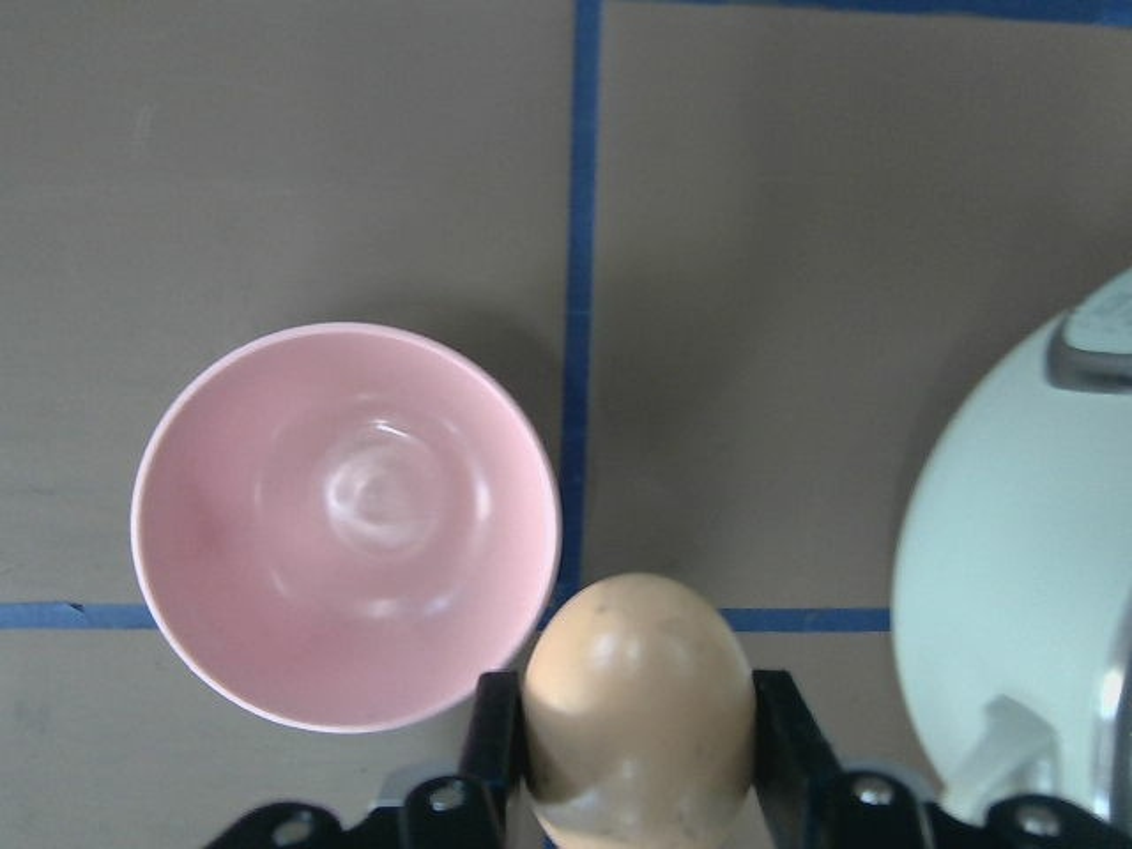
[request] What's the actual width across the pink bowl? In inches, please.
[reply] roughly 5.1 in
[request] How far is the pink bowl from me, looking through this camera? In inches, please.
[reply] That's 11.8 in.
